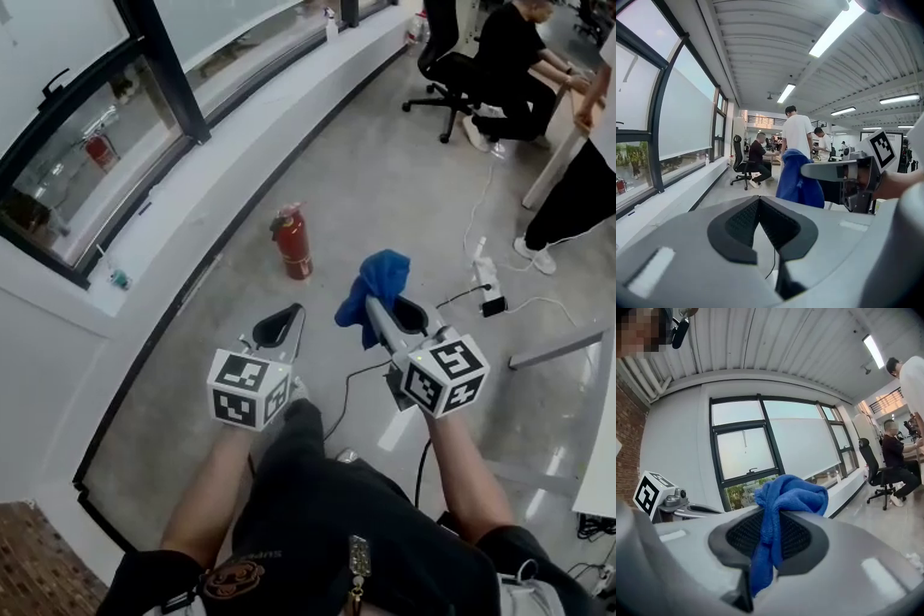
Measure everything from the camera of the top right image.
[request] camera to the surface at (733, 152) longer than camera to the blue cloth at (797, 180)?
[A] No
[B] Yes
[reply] [B] Yes
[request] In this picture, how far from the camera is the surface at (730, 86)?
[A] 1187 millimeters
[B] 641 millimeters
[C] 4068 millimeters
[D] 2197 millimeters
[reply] [D] 2197 millimeters
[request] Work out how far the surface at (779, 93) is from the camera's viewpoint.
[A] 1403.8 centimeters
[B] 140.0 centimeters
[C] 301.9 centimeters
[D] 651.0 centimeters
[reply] [C] 301.9 centimeters
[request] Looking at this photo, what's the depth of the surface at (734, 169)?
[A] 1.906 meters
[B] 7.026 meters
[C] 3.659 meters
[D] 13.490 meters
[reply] [A] 1.906 meters
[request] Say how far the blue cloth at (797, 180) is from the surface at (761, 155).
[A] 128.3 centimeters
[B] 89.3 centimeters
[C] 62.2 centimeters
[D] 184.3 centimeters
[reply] [D] 184.3 centimeters
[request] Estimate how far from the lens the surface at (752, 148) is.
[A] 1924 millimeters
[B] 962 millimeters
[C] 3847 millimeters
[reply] [A] 1924 millimeters
